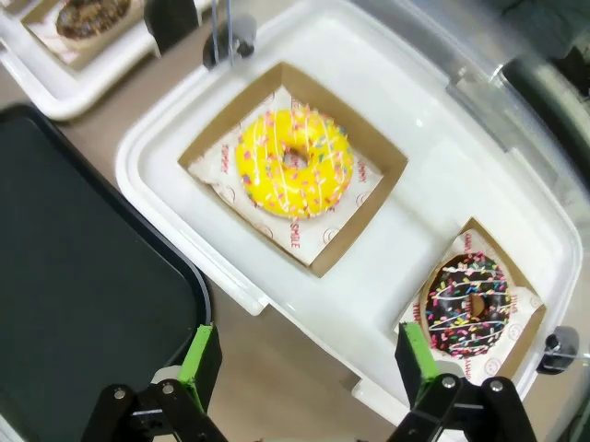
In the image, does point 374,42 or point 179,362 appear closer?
point 179,362

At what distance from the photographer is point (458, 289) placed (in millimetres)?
244

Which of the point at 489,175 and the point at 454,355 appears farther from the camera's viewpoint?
the point at 489,175

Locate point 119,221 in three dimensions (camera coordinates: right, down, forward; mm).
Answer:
(-148, -5, 254)

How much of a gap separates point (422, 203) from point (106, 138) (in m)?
0.298

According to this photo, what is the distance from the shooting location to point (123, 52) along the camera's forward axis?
0.258m

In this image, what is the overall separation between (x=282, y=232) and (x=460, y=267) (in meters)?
0.149

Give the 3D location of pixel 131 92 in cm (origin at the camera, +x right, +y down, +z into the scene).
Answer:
(-15.8, -13.0, 27.5)

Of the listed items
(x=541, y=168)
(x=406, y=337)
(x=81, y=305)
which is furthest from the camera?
(x=541, y=168)

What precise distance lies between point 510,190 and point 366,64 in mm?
208

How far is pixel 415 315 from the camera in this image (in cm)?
25.0

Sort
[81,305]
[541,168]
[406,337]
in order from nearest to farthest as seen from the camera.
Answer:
[406,337] → [81,305] → [541,168]

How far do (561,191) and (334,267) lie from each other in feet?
0.952

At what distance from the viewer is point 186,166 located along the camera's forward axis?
251 mm

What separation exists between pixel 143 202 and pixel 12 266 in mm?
161

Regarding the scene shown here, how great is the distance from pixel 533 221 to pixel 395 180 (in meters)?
0.201

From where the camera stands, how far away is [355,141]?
0.277m

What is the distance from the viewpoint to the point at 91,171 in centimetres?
25.1

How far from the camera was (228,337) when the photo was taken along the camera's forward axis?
251 millimetres

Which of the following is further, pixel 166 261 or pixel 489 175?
pixel 489 175

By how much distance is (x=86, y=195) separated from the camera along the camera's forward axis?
0.829 ft

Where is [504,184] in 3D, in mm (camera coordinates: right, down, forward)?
(230, -48, 314)

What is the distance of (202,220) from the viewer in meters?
0.257
